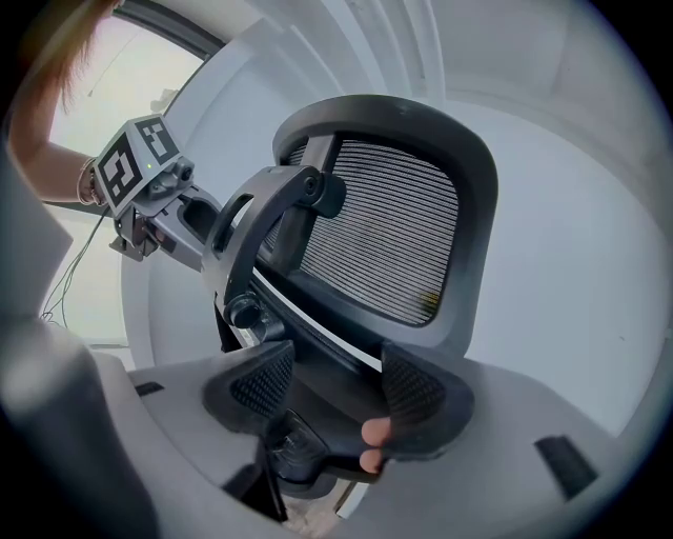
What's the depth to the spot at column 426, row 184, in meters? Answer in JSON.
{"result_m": 0.101}
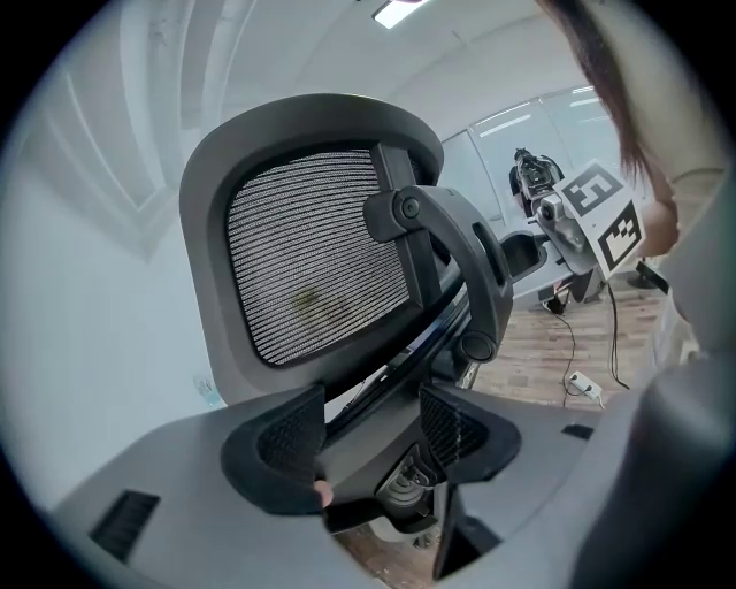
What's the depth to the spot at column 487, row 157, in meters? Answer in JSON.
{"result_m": 1.651}
